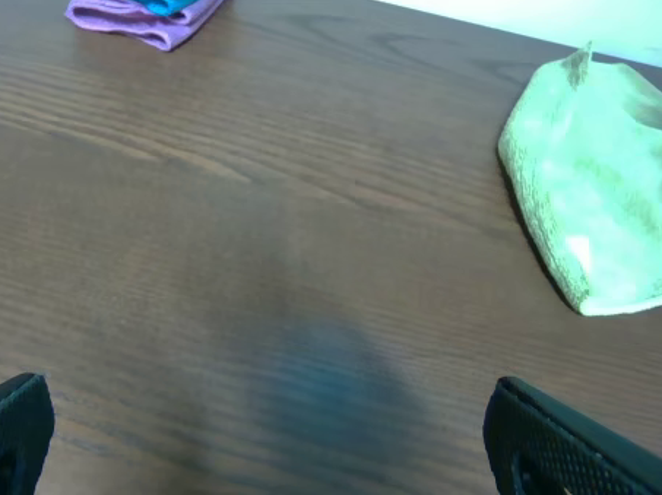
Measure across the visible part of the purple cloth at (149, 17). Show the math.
Real size ≈ 12.4 cm
Edge pixels: (72, 20), (211, 15)
Apparent size = √((211 - 72)² + (20 - 15)²) = 139 px
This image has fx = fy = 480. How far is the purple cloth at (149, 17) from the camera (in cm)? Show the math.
Distance from the camera = focal length × real size / apparent size = 480 × 12.4 / 139 = 42.8 cm
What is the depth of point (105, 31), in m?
0.416
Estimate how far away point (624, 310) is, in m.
0.288
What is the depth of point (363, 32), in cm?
49.4
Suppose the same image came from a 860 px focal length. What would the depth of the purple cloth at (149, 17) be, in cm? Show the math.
Distance from the camera = focal length × real size / apparent size = 860 × 12.4 / 139 = 76.7 cm
